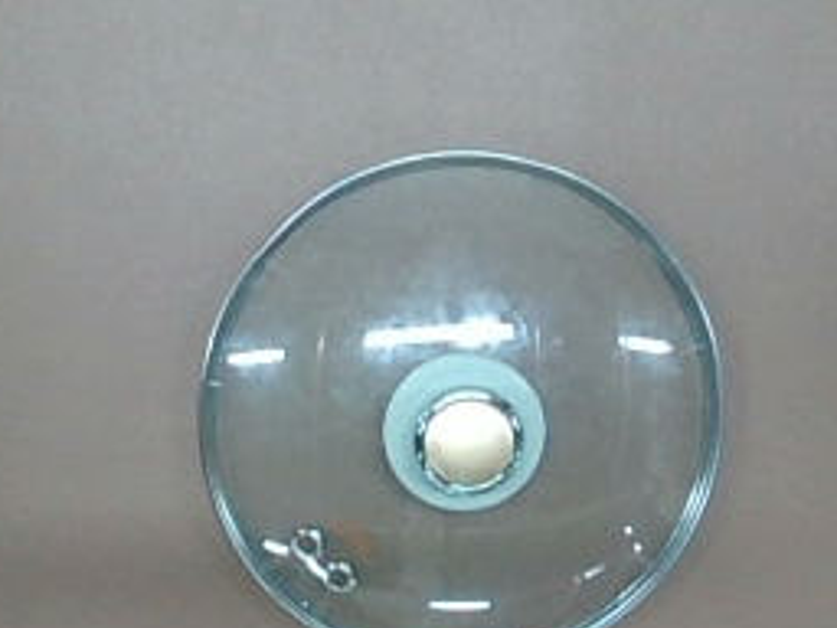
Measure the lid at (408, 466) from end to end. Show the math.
Physical span: about 23.9 cm
Edge pixels: (277, 598), (645, 230)
Span in pixels = sqrt((645 - 277)^2 + (598 - 230)^2) = 520 px
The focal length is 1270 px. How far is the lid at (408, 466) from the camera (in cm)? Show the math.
Depth = focal length * physical span / span in pixels = 1270 * 23.9 / 520 = 58.4 cm
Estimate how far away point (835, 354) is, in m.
0.58
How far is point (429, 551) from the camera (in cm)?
59.7
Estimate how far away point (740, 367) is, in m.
0.58
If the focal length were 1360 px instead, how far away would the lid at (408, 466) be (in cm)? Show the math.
Depth = focal length * physical span / span in pixels = 1360 * 23.9 / 520 = 62.5 cm
